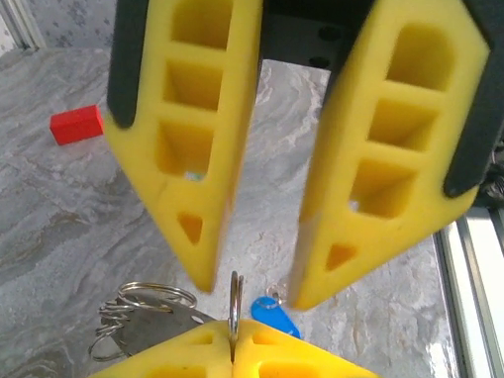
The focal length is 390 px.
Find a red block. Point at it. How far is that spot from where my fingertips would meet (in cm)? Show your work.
Where the fingertips would meet: at (230, 343), depth ≈ 9.3 cm
Red block: at (75, 125), depth ≈ 48.5 cm
Ahead = object depth - fingertip depth = 48.5 - 9.3 = 39.2 cm
Right of the fingertips ≈ -18.8 cm
Down from the fingertips ≈ -12.6 cm
Distance = √(ahead² + right² + down²) = √(39.2² + (-18.8)² + (-12.6)²) = 45.3 cm
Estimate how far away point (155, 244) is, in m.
0.36
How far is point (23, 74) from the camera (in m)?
0.66
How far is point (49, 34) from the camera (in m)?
0.81
